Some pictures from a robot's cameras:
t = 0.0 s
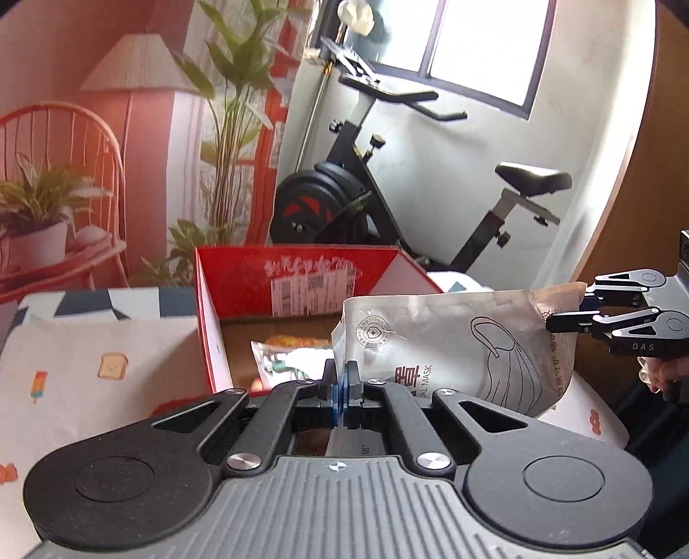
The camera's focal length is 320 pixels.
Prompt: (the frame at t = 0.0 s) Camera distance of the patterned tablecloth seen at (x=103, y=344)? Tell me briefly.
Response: It's roughly 35.3 cm from the lens.

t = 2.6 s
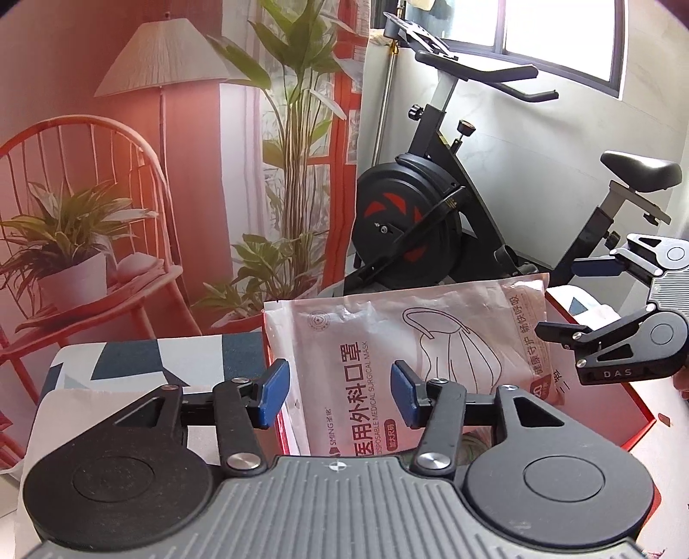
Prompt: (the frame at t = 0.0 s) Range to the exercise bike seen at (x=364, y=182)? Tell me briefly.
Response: Maybe 110.2 cm.

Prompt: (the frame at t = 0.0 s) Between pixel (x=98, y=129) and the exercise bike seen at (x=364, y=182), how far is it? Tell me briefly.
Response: ~87.2 cm

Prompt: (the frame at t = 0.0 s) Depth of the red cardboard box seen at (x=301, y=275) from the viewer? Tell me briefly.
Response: The red cardboard box seen at (x=301, y=275) sits about 45.3 cm away.

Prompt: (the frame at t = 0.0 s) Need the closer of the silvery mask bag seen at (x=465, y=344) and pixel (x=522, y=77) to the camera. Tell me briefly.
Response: The silvery mask bag seen at (x=465, y=344) is the nearer one.

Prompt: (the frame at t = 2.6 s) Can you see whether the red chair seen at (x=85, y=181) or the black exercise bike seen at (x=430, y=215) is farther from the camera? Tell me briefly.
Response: The black exercise bike lies farther out.

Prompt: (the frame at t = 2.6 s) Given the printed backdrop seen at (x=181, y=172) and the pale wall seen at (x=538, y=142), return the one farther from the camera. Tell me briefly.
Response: That's the pale wall.

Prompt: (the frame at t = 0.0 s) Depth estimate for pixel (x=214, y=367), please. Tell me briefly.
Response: Maybe 24.5 cm.

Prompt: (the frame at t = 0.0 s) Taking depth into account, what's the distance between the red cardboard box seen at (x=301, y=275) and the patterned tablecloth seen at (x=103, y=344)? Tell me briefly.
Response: About 30.5 cm apart.

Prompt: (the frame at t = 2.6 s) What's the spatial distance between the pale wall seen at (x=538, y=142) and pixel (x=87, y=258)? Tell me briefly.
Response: Roughly 129.3 cm in a straight line.

